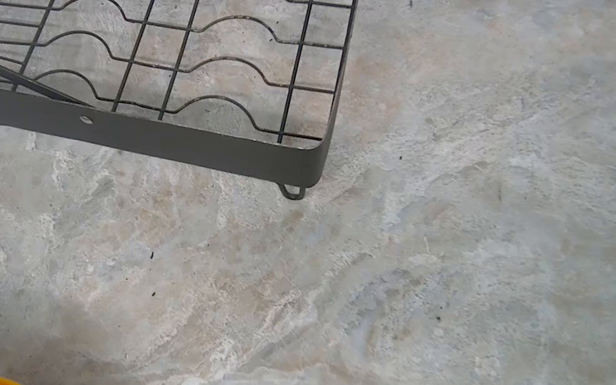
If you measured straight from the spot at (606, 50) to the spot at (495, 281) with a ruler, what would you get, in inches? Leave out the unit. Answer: 7.4
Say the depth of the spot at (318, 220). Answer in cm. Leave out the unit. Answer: 30.1
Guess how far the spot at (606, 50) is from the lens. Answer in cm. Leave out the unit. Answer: 35.9
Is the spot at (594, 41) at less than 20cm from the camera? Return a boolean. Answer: false
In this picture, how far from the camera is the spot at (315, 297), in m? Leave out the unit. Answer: 0.282
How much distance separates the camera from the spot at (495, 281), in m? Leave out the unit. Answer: 0.292
